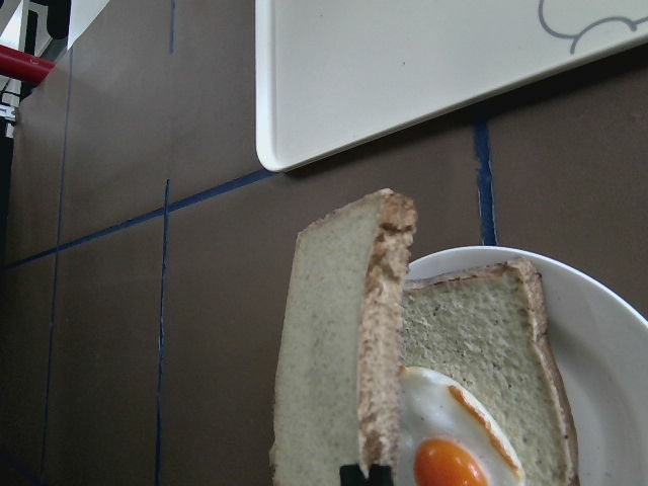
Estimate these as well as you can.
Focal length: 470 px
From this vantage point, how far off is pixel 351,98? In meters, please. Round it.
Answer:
Approx. 0.37 meters.
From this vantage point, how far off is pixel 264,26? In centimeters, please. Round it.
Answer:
Approx. 45 centimeters.
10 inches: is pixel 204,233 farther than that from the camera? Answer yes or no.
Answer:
Yes.
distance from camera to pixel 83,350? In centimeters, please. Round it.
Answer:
Approx. 71 centimeters.
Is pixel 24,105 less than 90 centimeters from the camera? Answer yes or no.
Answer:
No.
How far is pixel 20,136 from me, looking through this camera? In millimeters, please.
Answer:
Approx. 1159 millimeters.
